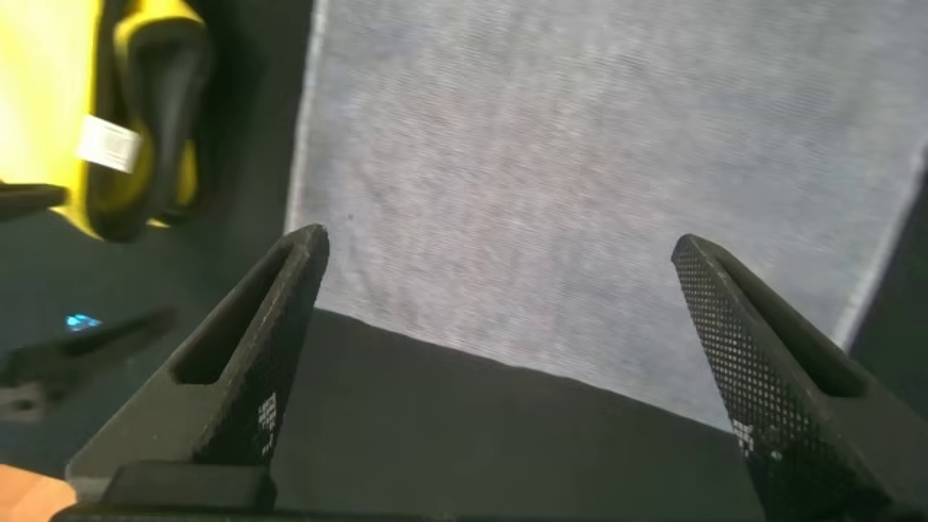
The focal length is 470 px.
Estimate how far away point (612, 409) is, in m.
0.285
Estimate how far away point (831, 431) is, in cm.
7.0
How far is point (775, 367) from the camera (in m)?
0.083
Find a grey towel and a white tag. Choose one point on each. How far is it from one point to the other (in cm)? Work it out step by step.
Grey towel: pixel (537, 135), depth ≈ 25.2 cm
White tag: pixel (108, 147), depth ≈ 26.1 cm
Difference in the image plane ≈ 23.8 cm
Depth difference = 26.1 − 25.2 = 0.9 cm
Total distance = √(difference in the image plane² + depth difference²) = √(23.8² + 0.9²) = 23.8 cm
